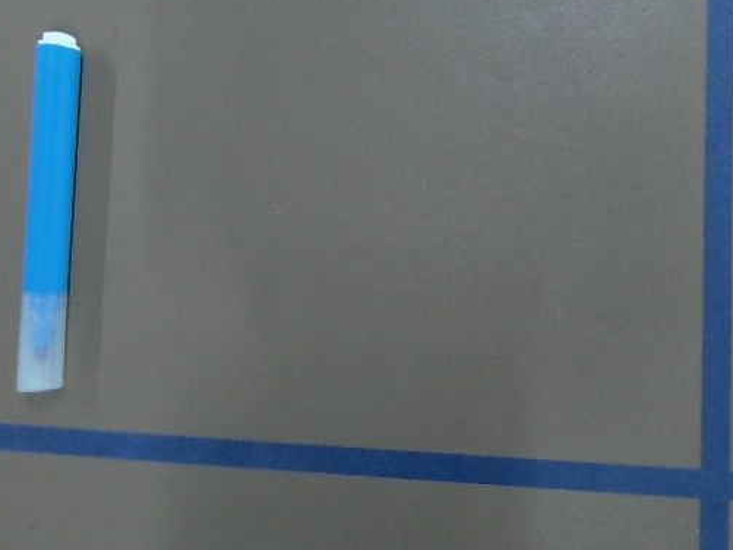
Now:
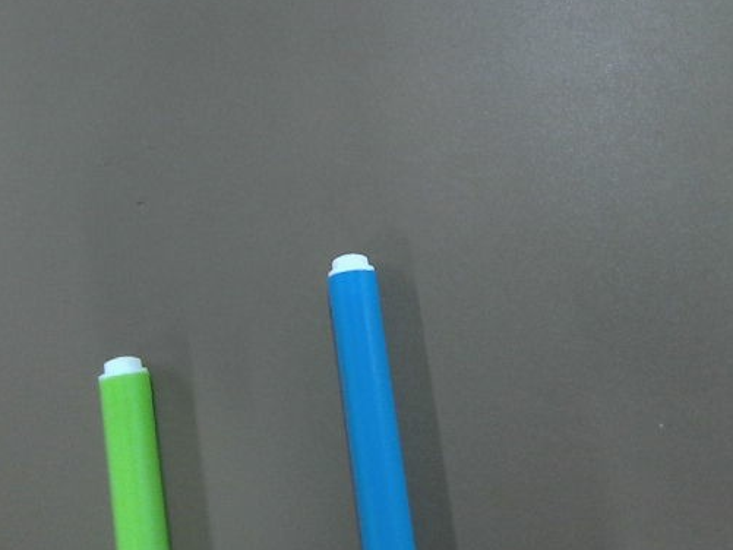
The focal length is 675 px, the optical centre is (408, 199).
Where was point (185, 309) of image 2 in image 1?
out of view
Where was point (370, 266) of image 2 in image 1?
[77, 46]
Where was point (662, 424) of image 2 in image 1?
[281, 212]
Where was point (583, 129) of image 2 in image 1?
out of view
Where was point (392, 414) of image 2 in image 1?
[68, 166]
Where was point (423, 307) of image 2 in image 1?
[119, 90]
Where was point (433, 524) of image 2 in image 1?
[91, 257]
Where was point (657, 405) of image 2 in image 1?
[282, 197]
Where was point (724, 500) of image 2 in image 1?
[312, 275]
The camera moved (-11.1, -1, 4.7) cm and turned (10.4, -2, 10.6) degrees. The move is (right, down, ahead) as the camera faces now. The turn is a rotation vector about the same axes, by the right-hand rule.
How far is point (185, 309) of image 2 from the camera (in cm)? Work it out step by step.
In image 1: out of view, so can't triangulate
Depth by eye ≈ 23.7 cm
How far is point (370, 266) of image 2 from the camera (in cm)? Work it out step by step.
In image 1: (77, 46)
Lens distortion: small
Without the rotation = (77, 46) rotated by (-10.4, 2, -10.6) degrees = (100, 231)
Parallax in x = 100 - 370 = -270 px
Pixels from centre = 100 - 408 = -308 px
Depth = (focal length * move right - pixels from centre * move ahead) / parallax = (675 * (-11.1) - (-308) * 4.7) / (-270) = (-7492.5 - (-1447.6)) / (-270) = -6044.9 / (-270) = 22.4 cm
